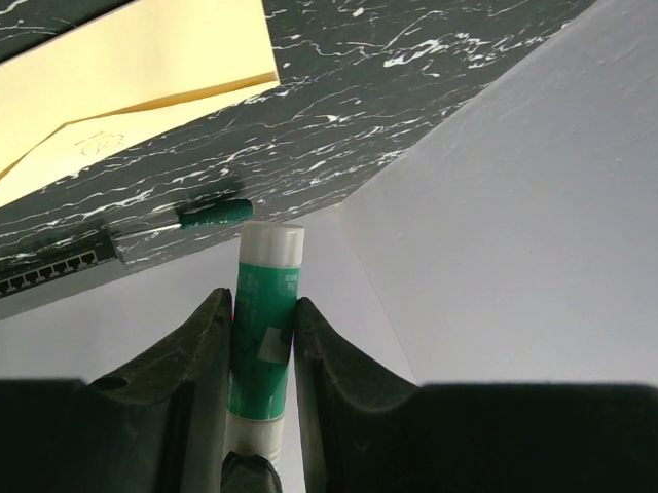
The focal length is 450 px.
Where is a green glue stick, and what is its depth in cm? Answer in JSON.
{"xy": [271, 240], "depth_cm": 13.1}
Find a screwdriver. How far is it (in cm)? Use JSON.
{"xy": [232, 211], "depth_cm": 50.7}
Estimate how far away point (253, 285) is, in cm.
13.2
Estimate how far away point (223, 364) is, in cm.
11.7
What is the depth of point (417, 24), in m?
0.275
